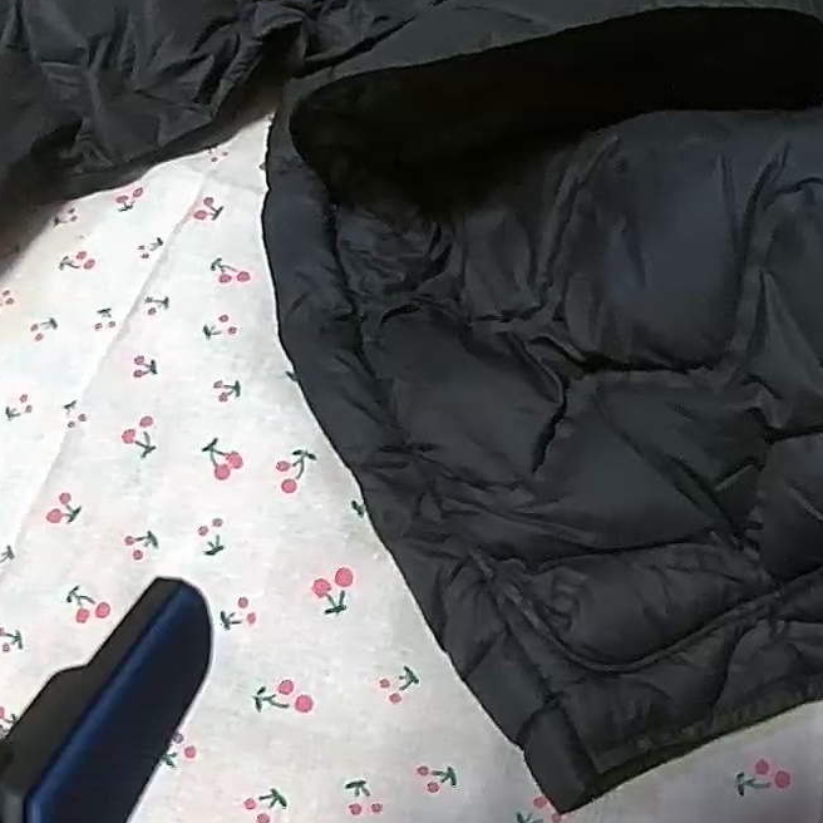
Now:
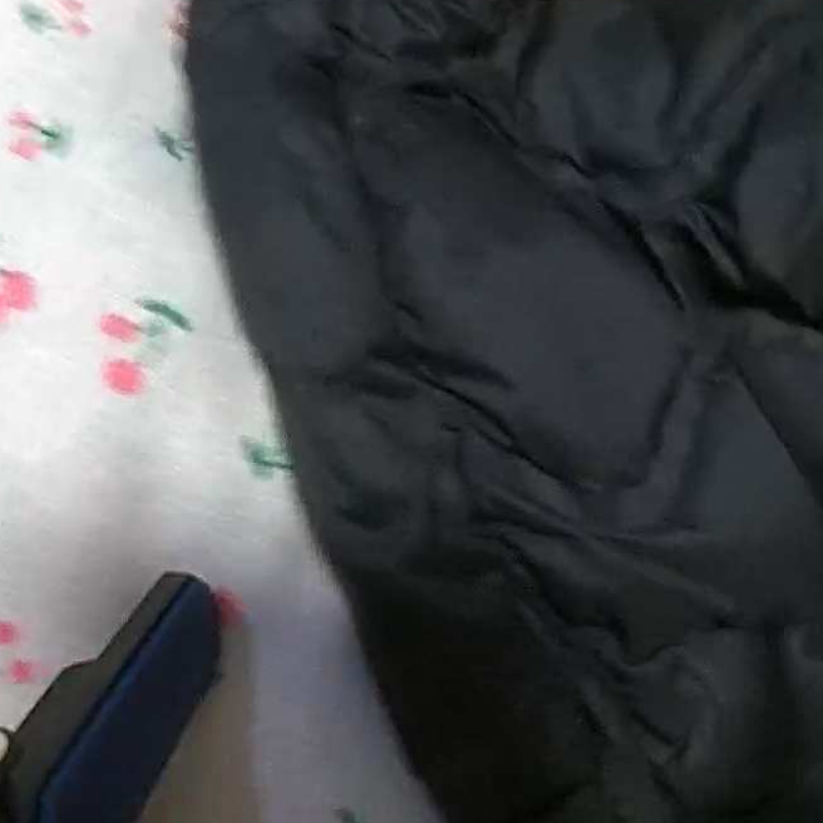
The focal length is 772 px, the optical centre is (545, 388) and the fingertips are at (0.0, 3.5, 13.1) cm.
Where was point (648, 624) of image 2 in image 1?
[535, 554]
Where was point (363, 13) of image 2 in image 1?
[358, 279]
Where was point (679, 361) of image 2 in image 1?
[553, 414]
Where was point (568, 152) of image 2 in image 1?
[493, 313]
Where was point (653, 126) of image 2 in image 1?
[526, 284]
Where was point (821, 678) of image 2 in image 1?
[688, 579]
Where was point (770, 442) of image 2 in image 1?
[622, 446]
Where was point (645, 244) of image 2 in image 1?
[528, 354]
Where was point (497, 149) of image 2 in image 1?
[452, 327]
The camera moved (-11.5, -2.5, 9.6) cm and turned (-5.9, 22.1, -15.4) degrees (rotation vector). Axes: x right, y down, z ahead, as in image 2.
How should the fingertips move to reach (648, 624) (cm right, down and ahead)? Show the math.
In image 1: (535, 554)
Lens distortion: small
Without the rotation = (535, 554) rotated by (5.9, -22.1, 15.4) degrees = (188, 432)
Disparity in x = 188 − 648 = -460 px
Pixels from centre = 188 − 545 = -357 px
Depth = (focal length × move right − pixels from centre × move ahead) ÷ disparity = (772 × (-11.5) − (-357) × 9.6) ÷ (-460) = (-8878 − (-3427.2)) ÷ (-460) = -5450.8 ÷ (-460) = 11.8 cm
Right of the camera ≈ 1.6 cm
Down from the camera ≈ 3.8 cm
From the fingertips = (right, down, depth) − fingertips = (1.6, 3.8, 11.8) − (0.0, 3.5, 13.1) = (1.6, 0.3, -1.3) cm
Between the fingers? yes
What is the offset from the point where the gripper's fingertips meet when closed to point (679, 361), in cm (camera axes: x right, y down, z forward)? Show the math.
In image 1: (553, 414)
Lens distortion: small
Without the rotation = (553, 414) rotated by (5.9, -22.1, 15.4) degrees = (247, 292)
Disparity in x = 247 − 679 = -432 px
Pixels from centre = 247 − 545 = -298 px
Depth = (focal length × move right − pixels from centre × move ahead) ÷ disparity = (772 × (-11.5) − (-298) × 9.6) ÷ (-432) = (-8878 − (-2860.8)) ÷ (-432) = -6017.2 ÷ (-432) = 13.9 cm
Right of the camera = (x − centre x) × depth ÷ focal length = (679 − 545) × 13.9 ÷ 772 = 2.4 cm
Down from the camera = (y − centre y) × depth ÷ focal length = (361 − 388) × 13.9 ÷ 772 = -0.5 cm
From the fingertips = (right, down, depth) − fingertips = (2.4, -0.5, 13.9) − (0.0, 3.5, 13.1) = (2.4, -4.0, 0.8) cm
Between the fingers? no
